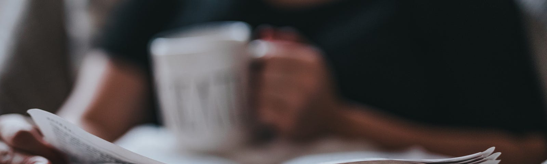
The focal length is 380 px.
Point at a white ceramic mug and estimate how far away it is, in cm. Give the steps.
Pixel: (203, 84)
Endpoints: (201, 25), (208, 151)
Size in the image = √((208 − 201)² + (151 − 25)²) = 126 px
Physical size ≈ 10.5 cm
Distance from the camera = focal length × physical size ÷ size in the image = 380 × 10.5 ÷ 126 = 31.7 cm
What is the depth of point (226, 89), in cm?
31.8
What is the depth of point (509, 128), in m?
0.46
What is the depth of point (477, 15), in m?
0.45
